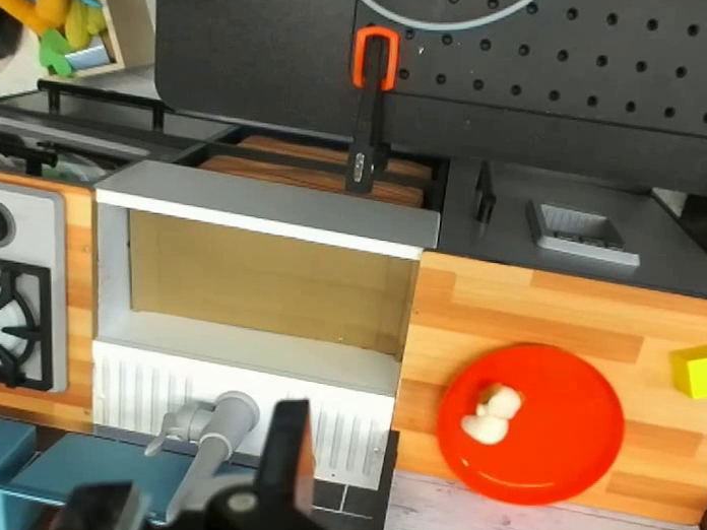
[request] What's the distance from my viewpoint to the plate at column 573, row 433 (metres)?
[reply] It's roughly 0.76 metres from the lens.
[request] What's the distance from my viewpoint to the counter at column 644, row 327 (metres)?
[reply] It's roughly 0.72 metres from the lens.
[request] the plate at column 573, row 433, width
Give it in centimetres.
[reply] That'd be about 19 centimetres.
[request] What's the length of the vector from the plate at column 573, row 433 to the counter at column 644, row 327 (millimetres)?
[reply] They're about 131 millimetres apart.
